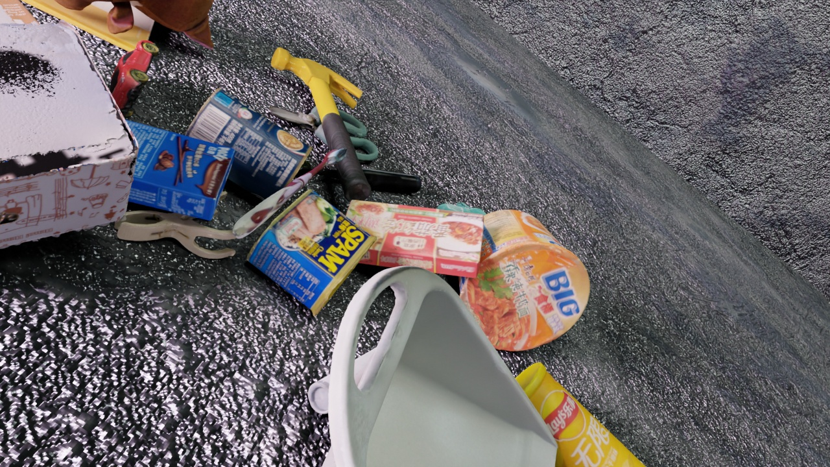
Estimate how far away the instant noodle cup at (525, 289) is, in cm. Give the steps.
Opposite edges: (518, 210), (518, 351)
Actual size across the view: about 17.0 cm
Size in the image = 351 - 210 = 141 px
Focal length: about 600 px
Depth = focal length * actual size / size in the image = 600 * 17.0 / 141 = 72.3 cm
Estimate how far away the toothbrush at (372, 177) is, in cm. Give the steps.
Opposite edges: (299, 171), (422, 186)
Actual size across the view: about 16.1 cm
Size in the image = sqrt((422 - 299)^2 + (186 - 171)^2) = 124 px
Depth = focal length * actual size / size in the image = 600 * 16.1 / 124 = 77.9 cm
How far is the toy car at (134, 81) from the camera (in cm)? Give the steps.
Opposite edges: (151, 41), (119, 108)
Actual size across the view: about 7.5 cm
Size in the image = sqrt((151 - 119)^2 + (108 - 41)^2) = 74 px
Depth = focal length * actual size / size in the image = 600 * 7.5 / 74 = 60.8 cm
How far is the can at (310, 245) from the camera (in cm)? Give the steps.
Opposite edges: (339, 211), (279, 287)
Actual size across the view: about 9.2 cm
Size in the image = sqrt((339 - 279)^2 + (287 - 211)^2) = 97 px
Depth = focal length * actual size / size in the image = 600 * 9.2 / 97 = 56.9 cm
